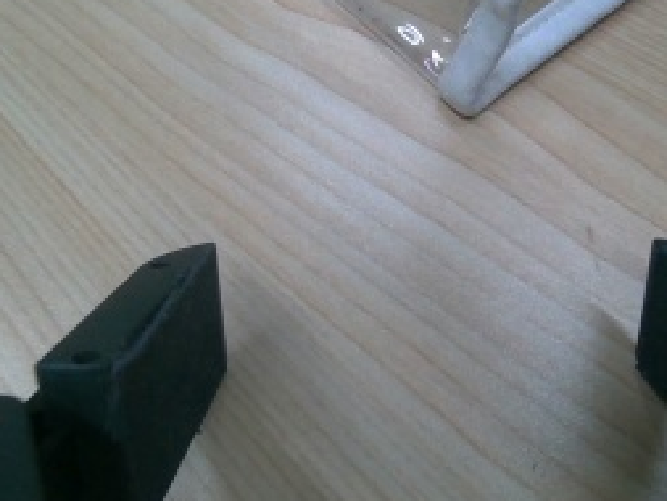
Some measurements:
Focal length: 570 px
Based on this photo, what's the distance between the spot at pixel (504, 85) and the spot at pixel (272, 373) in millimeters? about 82 millimetres
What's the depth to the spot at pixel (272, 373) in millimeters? about 104 millimetres
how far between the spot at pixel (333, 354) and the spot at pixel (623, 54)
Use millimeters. about 103 millimetres
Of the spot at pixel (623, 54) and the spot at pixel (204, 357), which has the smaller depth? the spot at pixel (204, 357)
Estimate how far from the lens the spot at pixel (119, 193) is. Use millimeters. about 124 millimetres
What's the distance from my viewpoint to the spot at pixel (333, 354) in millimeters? about 104 millimetres
